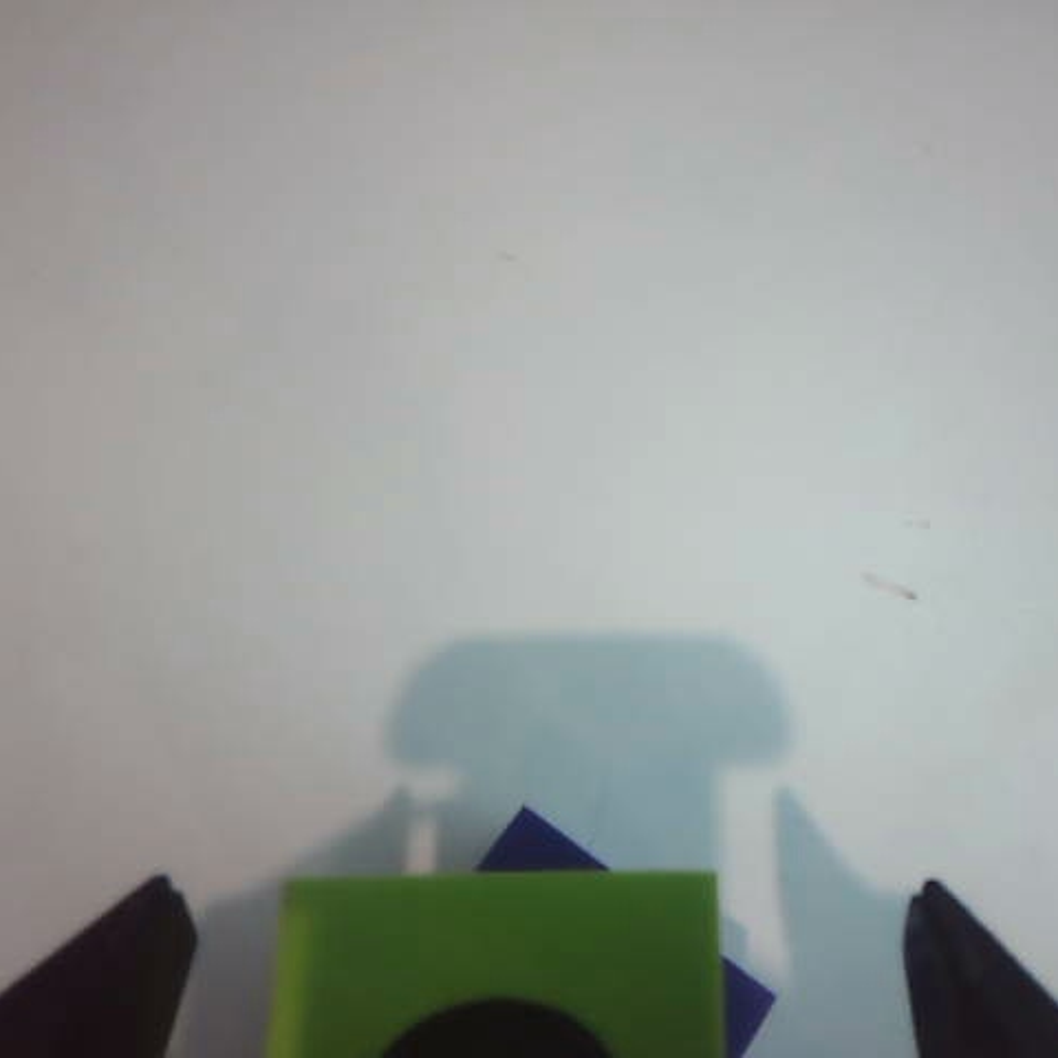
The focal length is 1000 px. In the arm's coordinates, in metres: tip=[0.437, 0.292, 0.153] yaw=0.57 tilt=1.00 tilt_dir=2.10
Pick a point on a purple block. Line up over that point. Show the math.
Purple block: at (530, 843)
Going straight down, the gripper lands at: (565, 964)
Offset right in the image ≈ -0.006 m
Offset up in the image ≈ 0.016 m
Image right, in the arm's axes = (cos(yaw), sin(yaw)) = (cos(0.57), sin(0.57)) = (0.842, 0.540)
Image up, in the arm's axes = (-sin(yaw), cos(yaw)) = (-0.540, 0.842)
Move = offset right × image right + offset up × image up = -0.006 × (0.842, 0.540) + 0.016 × (-0.540, 0.842) = (-0.014, 0.010) m
Target = tip + move = (0.437, 0.292) + (-0.014, 0.010) = (0.423, 0.302) m
Length of the move = √((-0.014)² + 0.010²) = 0.017 m
Lined up already (within 0.02 m)? 0.017 < 0.02, so yes
